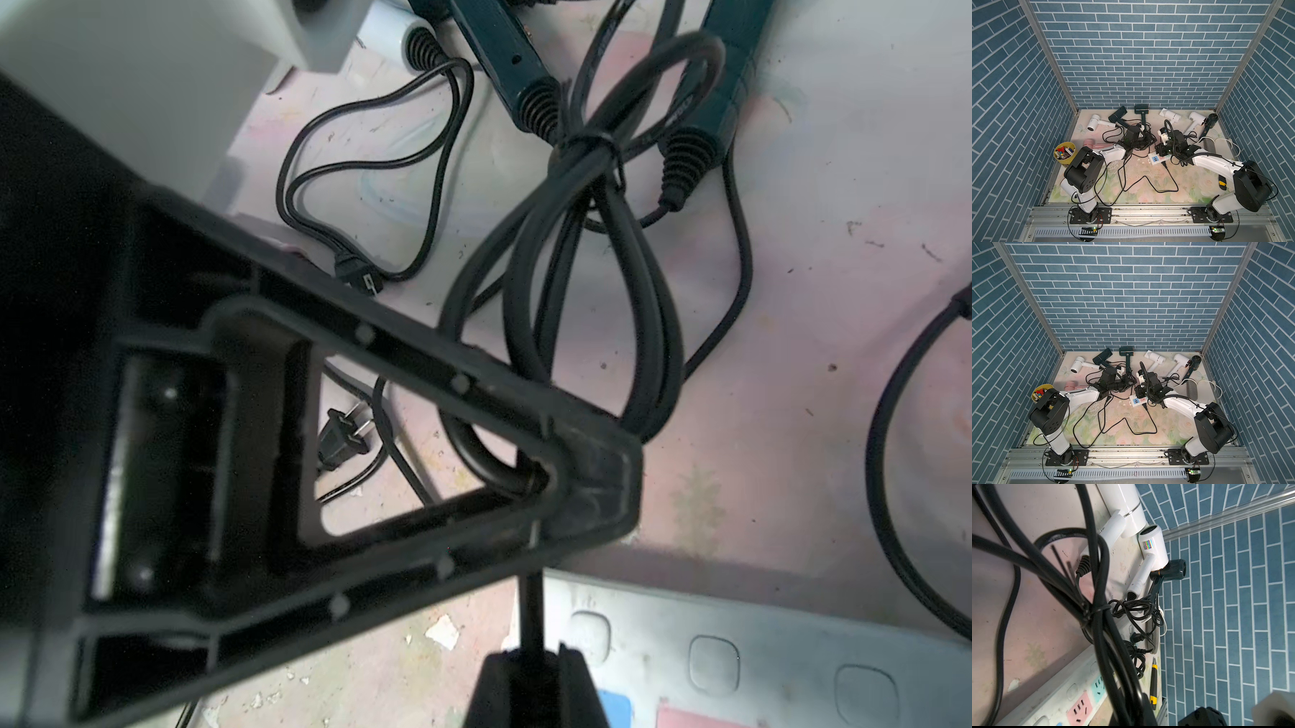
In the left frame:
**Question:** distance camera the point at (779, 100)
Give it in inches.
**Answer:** It's 9.6 inches away.

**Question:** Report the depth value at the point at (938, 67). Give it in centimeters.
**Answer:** Approximately 21.5 centimeters.

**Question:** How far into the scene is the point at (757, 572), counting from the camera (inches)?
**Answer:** Close to 6.9 inches.

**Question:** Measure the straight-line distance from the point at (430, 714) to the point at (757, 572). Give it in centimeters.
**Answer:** Straight line: 15.0 centimeters.

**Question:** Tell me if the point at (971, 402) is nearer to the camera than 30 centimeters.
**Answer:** Yep.

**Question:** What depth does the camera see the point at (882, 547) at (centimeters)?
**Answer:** The point at (882, 547) sits about 16.1 centimeters away.

